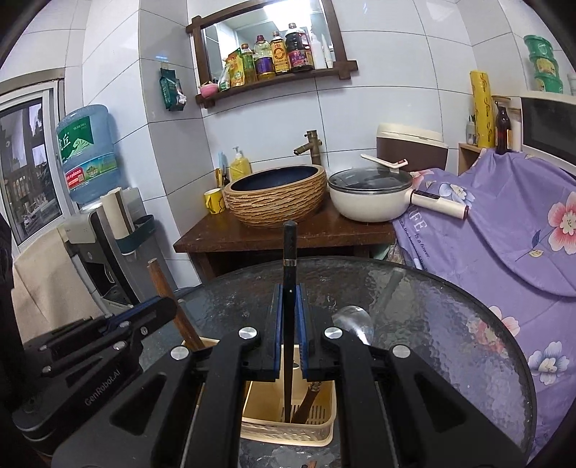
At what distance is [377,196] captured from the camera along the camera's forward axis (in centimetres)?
57.0

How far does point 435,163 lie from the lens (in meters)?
0.669

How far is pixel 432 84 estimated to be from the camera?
0.695 meters

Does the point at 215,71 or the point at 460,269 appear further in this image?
the point at 215,71

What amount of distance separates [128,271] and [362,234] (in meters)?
0.863

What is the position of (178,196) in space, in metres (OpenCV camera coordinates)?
(-0.456, -0.148, 0.838)

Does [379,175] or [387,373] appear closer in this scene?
[387,373]

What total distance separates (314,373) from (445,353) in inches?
12.62

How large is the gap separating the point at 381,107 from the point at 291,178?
1.762 ft

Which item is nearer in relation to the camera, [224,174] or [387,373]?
[387,373]

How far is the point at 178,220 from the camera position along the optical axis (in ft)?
2.740

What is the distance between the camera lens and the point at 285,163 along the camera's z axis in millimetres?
1029

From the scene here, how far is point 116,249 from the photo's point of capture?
2.117ft

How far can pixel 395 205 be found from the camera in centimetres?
57.8

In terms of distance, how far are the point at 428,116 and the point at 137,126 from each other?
49.63 inches

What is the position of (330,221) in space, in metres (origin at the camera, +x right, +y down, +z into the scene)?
(0.139, -0.036, 0.716)

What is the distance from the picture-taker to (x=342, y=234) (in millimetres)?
629
